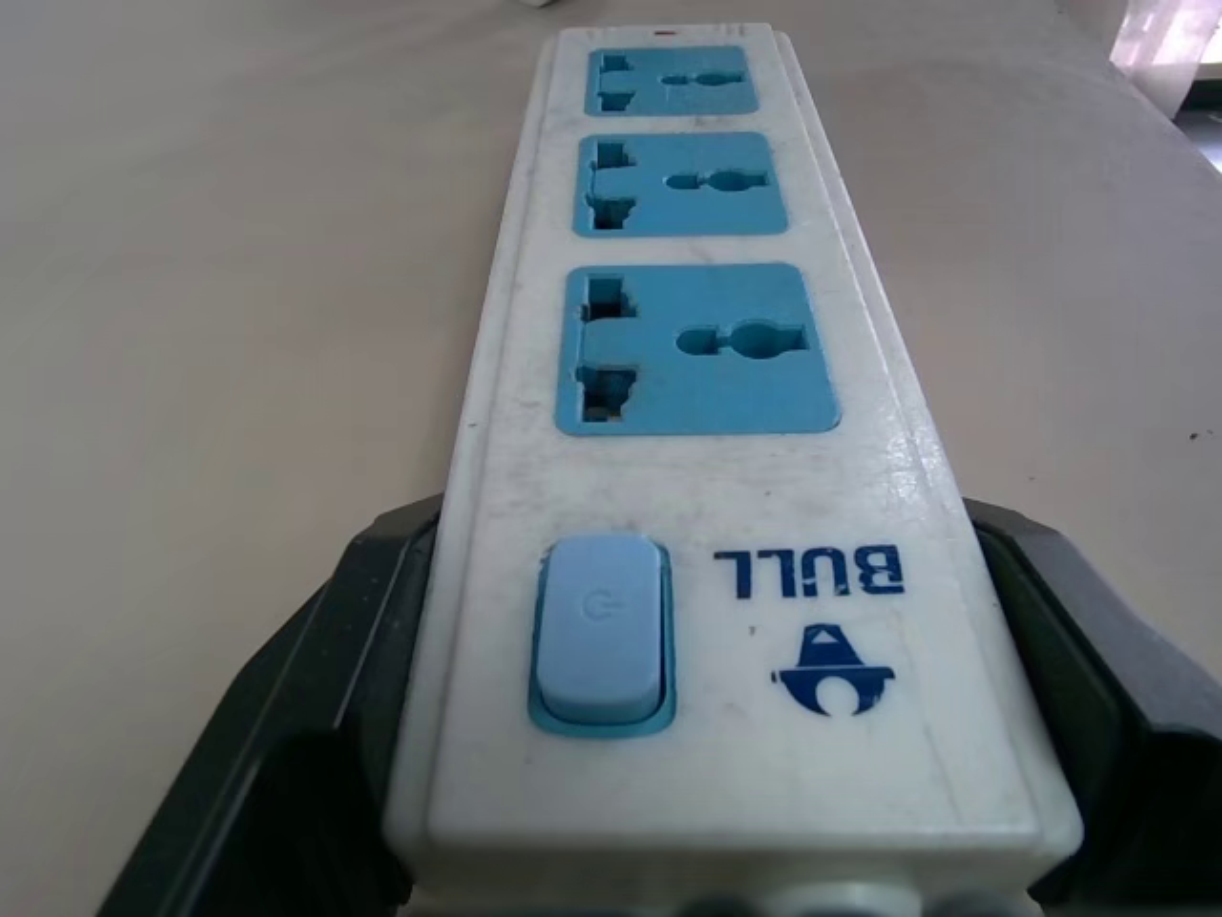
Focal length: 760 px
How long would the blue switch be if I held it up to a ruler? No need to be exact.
Approximately 2 centimeters.
